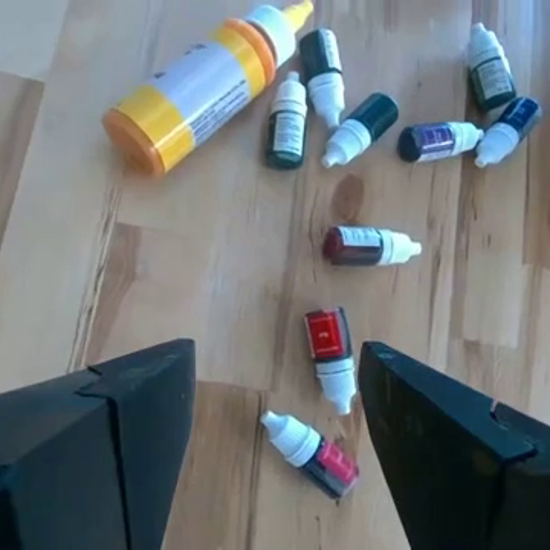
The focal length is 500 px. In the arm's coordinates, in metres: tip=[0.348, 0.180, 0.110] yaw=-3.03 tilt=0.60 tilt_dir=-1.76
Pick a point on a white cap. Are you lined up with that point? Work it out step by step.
White cap: pixel (297, 440)
Going straight down, the gripper lands at: (206, 372)
Offset right in the image ~ 0.038 m
Offset up in the image ~ -0.029 m
Image right, in the arm's axes = (cos(yaw), sin(yaw)) = (cos(-3.03), sin(-3.03)) = (-0.994, -0.111)
Image up, in the arm's axes = (-sin(yaw), cos(yaw)) = (0.111, -0.994)
Move = offset right * image right + offset up * image up = 0.038 * (-0.994, -0.111) + (-0.029) * (0.111, -0.994) = (-0.041, 0.025) m
New position = tip + move = (0.348, 0.180) + (-0.041, 0.025) = (0.307, 0.205) m
Distance to move = sqrt((-0.041)**2 + 0.025**2) = 0.048 m
Lined up (within 0.02 m)? 0.048 >= 0.02, so no
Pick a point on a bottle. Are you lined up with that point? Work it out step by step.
Bottle: pixel (194, 93)
Going straight down, the gripper lands at: (206, 372)
Offset right in the image ~ -0.011 m
Offset up in the image ~ 0.114 m
Image right, in the arm's axes = (cos(yaw), sin(yaw)) = (cos(-3.03), sin(-3.03)) = (-0.994, -0.111)
Image up, in the arm's axes = (-sin(yaw), cos(yaw)) = (0.111, -0.994)
Move = offset right * image right + offset up * image up = -0.011 * (-0.994, -0.111) + 0.114 * (0.111, -0.994) = (0.024, -0.112) m
New position = tip + move = (0.348, 0.180) + (0.024, -0.112) = (0.372, 0.068) m
Distance to move = sqrt(0.024**2 + (-0.112)**2) = 0.115 m
Lined up (within 0.02 m)? 0.115 >= 0.02, so no
